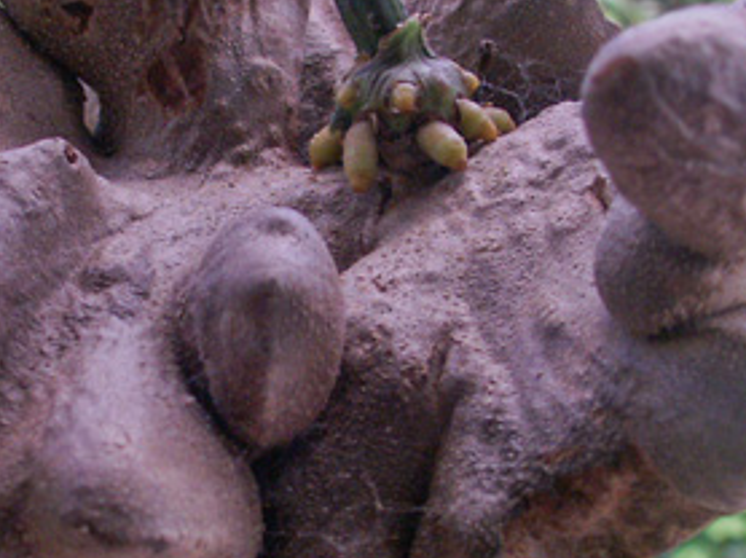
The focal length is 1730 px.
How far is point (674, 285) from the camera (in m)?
0.16
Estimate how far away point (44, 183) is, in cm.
19.1
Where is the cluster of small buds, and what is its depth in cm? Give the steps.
Pixel: (406, 111)
Edges: (312, 138), (505, 111)
Size in pixels = sqrt((505 - 312)**2 + (138 - 111)**2) = 195 px
Real size ~ 2.3 cm
Distance from the camera = focal length * real size / size in pixels = 1730 * 2.3 / 195 = 20.4 cm
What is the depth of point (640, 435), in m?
0.17
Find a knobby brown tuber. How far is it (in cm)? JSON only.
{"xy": [285, 296], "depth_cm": 17.5}
